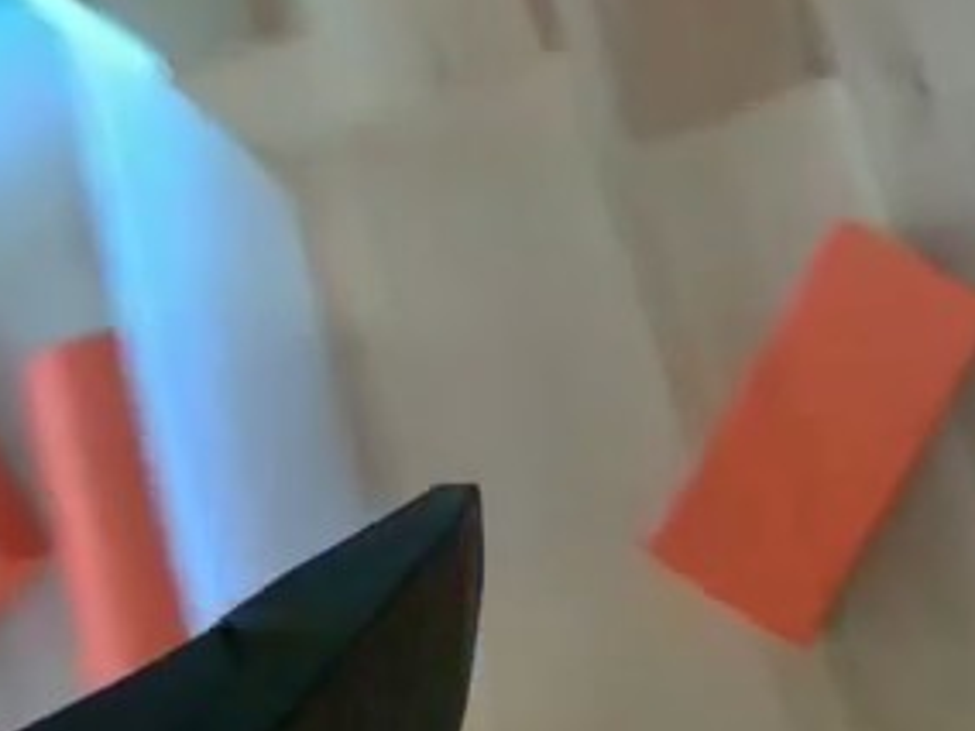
Question: How far does the camera sit from the red-orange bar? Tell me briefly.
Answer: Estimated at 0.169 meters.

Question: How much jaw opening does the red-orange bar require? Answer in a sentence.
Answer: That'd be about 0.029 meters.

Question: How long does the red-orange bar measure from end to end? Tell me briefly.
Answer: Estimated 0.060 meters.

